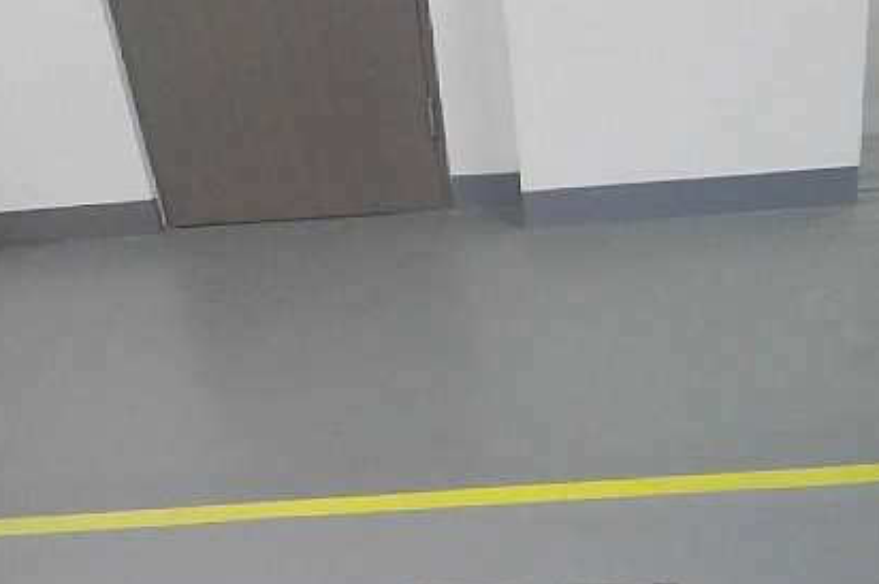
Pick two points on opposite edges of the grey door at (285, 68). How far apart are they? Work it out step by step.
Physical size ≈ 88.3 cm
Edges: (129, 78), (433, 59)
Apparent size = √((433 - 129)² + (78 - 59)²) = 305 px
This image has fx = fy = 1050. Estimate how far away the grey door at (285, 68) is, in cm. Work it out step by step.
Distance from the camera = focal length × physical size / apparent size = 1050 × 88.3 / 305 = 304.0 cm
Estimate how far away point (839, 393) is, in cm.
196.2
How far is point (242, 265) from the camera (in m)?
2.890
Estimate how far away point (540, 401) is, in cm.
204.0
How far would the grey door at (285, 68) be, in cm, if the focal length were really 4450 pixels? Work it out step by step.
Distance from the camera = focal length × physical size / apparent size = 4450 × 88.3 / 305 = 1288.3 cm
